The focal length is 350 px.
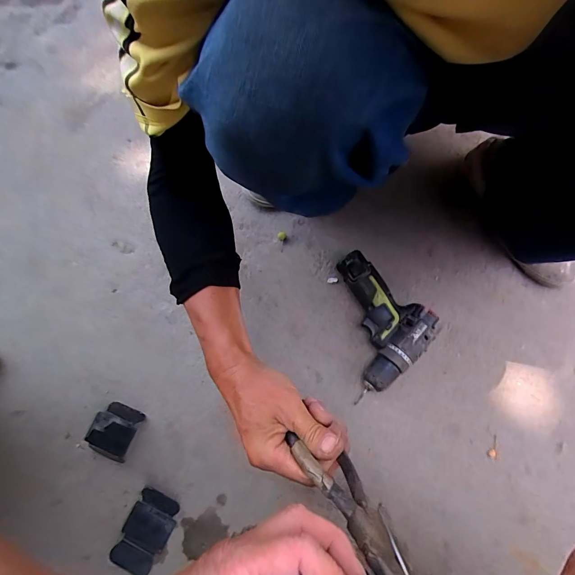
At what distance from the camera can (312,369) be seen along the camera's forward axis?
0.525 meters

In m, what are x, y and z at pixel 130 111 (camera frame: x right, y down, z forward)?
(-0.307, -0.345, 0.678)

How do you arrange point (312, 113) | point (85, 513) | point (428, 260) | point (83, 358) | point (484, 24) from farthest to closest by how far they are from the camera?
point (428, 260) > point (83, 358) > point (85, 513) > point (484, 24) > point (312, 113)

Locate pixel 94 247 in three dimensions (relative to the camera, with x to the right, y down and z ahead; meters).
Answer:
(-0.320, -0.066, 0.576)

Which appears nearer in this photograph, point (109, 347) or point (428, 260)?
point (109, 347)

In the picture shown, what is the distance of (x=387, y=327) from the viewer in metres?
0.509

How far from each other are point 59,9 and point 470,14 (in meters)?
0.896

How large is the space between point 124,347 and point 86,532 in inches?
9.44

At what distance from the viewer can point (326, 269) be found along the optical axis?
57.5 cm

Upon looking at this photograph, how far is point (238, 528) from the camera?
460mm

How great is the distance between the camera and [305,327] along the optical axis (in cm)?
54.4

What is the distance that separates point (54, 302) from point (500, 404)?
0.696 metres

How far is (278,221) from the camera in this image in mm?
599

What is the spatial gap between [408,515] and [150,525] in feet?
1.121

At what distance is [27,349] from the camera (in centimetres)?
50.9

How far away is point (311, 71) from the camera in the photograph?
184mm

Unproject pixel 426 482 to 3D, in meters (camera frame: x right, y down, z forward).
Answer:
(0.192, 0.270, 0.480)

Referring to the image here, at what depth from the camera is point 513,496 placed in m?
0.478

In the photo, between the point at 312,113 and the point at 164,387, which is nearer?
the point at 312,113

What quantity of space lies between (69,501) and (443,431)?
52.4cm

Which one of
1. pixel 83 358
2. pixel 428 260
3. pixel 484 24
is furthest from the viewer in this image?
pixel 428 260

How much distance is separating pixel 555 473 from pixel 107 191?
0.833 m

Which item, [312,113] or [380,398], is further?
[380,398]
